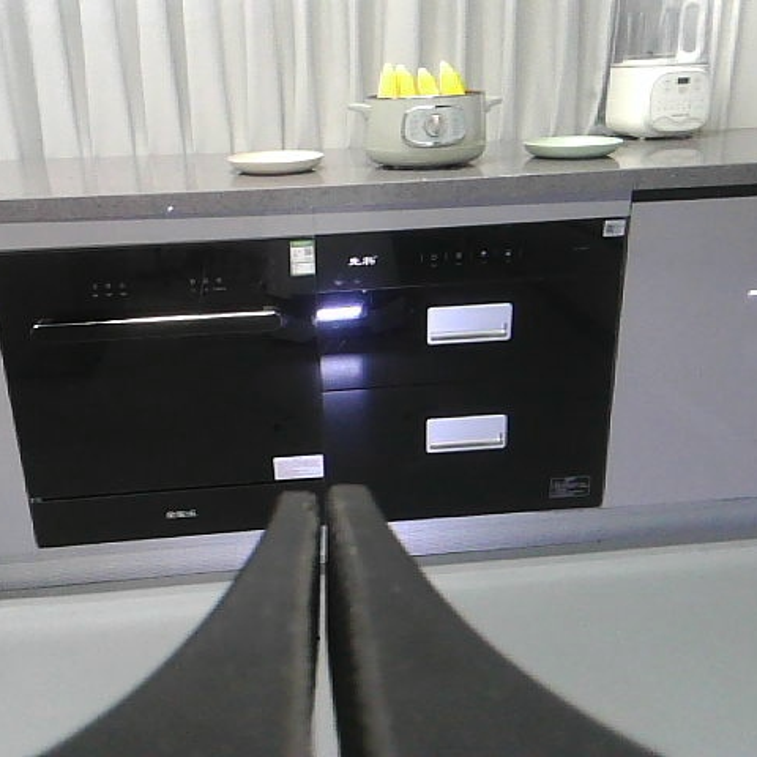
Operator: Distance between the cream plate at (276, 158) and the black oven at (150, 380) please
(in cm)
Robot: About 54.7cm
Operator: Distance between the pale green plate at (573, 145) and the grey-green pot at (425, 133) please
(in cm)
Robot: About 32.6cm
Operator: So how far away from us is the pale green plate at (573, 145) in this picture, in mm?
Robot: About 1575mm
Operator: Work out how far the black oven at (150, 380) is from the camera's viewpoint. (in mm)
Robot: About 1498mm
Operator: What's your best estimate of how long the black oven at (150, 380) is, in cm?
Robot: About 117.6cm
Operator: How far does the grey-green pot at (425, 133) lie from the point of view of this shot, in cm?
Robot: About 147.4cm
